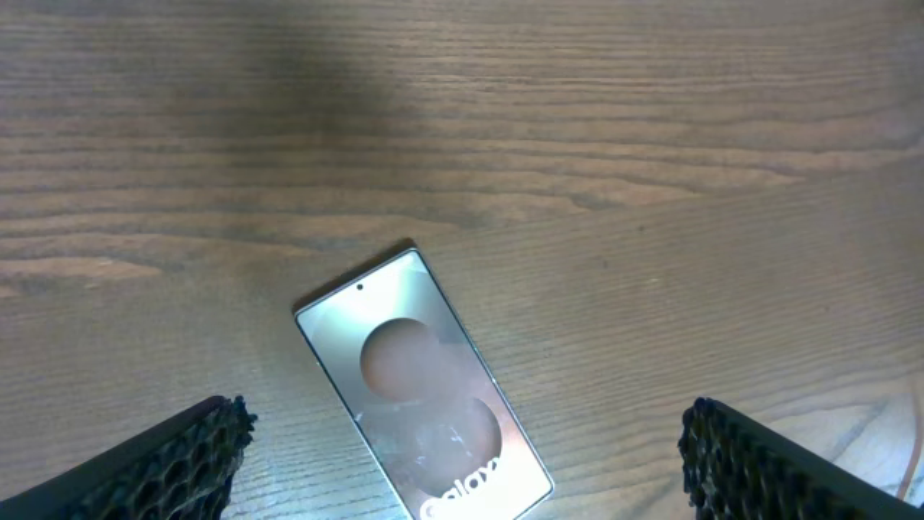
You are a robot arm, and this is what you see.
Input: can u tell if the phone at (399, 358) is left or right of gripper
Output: From what I can see, left.
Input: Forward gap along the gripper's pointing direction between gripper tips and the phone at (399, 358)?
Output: 13.5 cm from the fingertips.
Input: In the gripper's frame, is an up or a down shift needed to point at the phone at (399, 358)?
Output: Move down.
